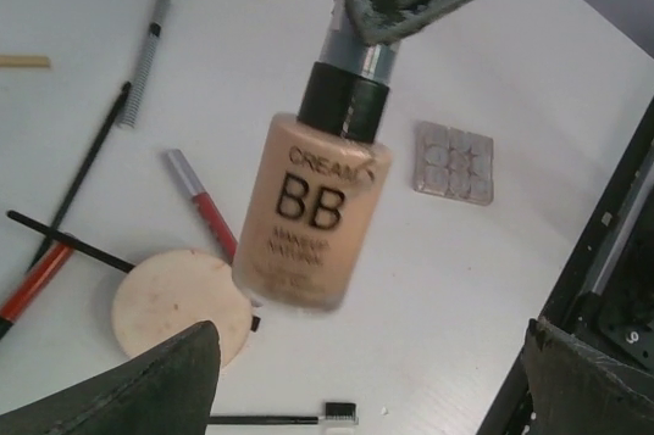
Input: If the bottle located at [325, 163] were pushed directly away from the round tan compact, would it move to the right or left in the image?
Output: right
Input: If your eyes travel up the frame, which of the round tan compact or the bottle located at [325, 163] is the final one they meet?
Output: the bottle
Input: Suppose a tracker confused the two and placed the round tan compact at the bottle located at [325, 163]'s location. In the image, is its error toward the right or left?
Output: right
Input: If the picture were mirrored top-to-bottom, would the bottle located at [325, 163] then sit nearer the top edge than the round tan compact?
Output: no
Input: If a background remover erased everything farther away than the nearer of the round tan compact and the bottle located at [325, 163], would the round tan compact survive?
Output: no
